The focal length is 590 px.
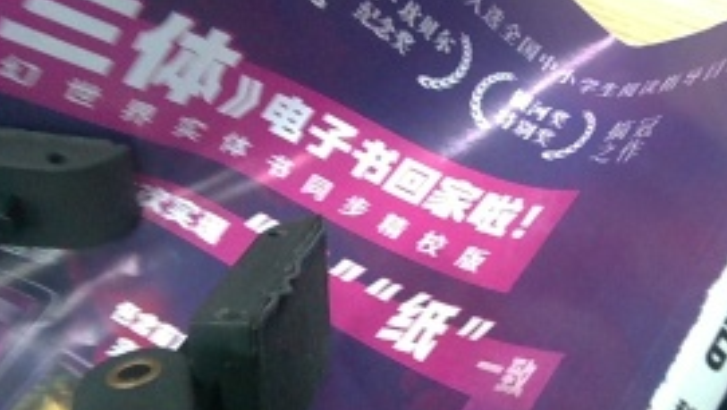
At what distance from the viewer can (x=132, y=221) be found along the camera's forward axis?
5.11 inches

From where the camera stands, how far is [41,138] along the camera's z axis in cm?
11.8

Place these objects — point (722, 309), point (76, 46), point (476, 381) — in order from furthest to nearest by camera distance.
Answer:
point (76, 46) > point (476, 381) > point (722, 309)

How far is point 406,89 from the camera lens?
13.1 cm

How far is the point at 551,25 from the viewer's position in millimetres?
125

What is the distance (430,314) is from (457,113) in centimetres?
4.9

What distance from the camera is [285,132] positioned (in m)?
0.133

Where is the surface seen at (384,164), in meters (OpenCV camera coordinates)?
(0.005, -0.009, 0.128)

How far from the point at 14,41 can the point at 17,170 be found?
0.023 metres

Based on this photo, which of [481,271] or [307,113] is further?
[307,113]

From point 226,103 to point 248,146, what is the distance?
0.010m

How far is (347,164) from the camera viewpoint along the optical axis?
0.130m

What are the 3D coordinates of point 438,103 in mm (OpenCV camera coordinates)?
(17, -23, 130)

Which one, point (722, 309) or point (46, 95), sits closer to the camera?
point (722, 309)

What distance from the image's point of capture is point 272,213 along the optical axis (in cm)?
12.9

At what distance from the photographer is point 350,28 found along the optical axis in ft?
0.415

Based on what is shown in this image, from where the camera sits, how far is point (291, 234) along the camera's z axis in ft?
0.284

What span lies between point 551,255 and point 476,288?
0.014 meters

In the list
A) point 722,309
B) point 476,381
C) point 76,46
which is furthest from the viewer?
point 76,46

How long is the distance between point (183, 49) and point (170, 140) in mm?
20

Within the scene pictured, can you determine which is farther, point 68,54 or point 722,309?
point 68,54

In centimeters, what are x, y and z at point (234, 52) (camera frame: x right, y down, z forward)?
(-2.6, -3.1, 12.4)
